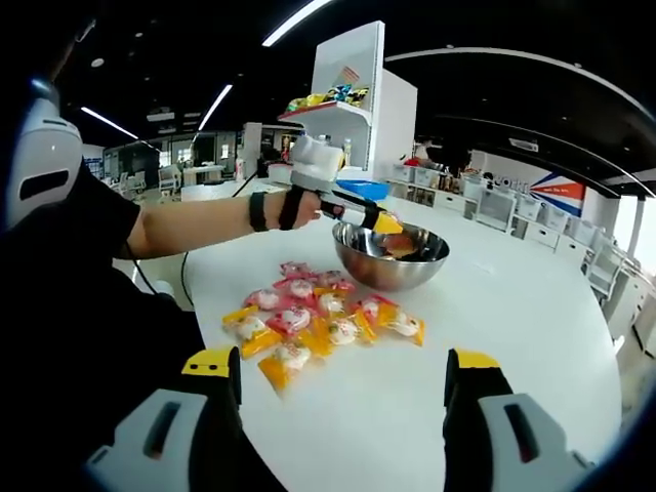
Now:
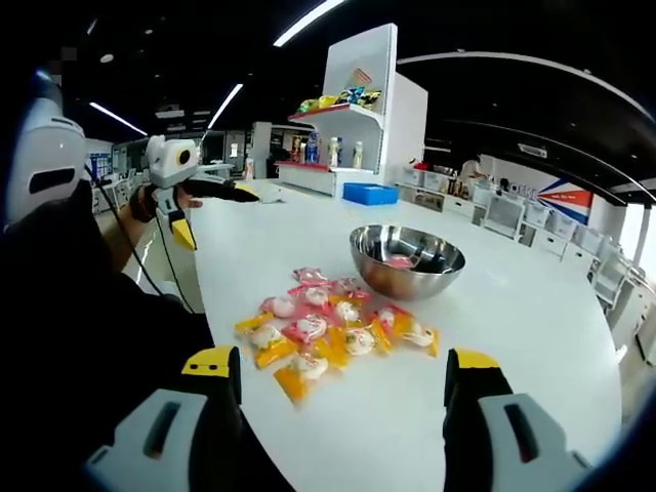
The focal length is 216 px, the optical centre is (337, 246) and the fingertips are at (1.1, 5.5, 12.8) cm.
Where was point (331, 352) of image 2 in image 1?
[314, 342]
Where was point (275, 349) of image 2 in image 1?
[259, 339]
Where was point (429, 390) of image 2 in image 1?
[415, 379]
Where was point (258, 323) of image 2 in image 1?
[244, 315]
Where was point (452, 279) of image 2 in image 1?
[437, 269]
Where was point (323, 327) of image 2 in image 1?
[306, 317]
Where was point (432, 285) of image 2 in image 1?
[416, 275]
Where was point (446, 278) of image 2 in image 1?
[430, 268]
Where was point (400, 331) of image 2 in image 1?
[384, 321]
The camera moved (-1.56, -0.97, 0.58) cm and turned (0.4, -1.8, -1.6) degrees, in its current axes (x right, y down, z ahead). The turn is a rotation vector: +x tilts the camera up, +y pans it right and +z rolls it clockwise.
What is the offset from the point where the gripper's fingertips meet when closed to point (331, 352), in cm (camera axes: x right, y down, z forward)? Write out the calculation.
Match in image 1: (314, 342)
Lens distortion: too large to triangulate
Estimated depth ≈ 22.5 cm
Right of the camera ≈ -0.7 cm
Down from the camera ≈ 12.1 cm
From the fingertips = (right, down, depth) − fingertips = (-0.7, 12.1, 22.5) − (1.1, 5.5, 12.8) = (-1.8, 6.6, 9.7) cm
Would closing now pinch that exact spot? no
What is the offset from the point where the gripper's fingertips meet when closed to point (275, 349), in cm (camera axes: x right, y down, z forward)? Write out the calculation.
Match in image 1: (259, 339)
Lens distortion: too large to triangulate
Estimated depth ≈ 21.6 cm
Right of the camera ≈ -7.0 cm
Down from the camera ≈ 11.5 cm
From the fingertips = (right, down, depth) − fingertips = (-7.0, 11.5, 21.6) − (1.1, 5.5, 12.8) = (-8.1, 6.0, 8.8) cm
Would closing now pinch that exact spot? no
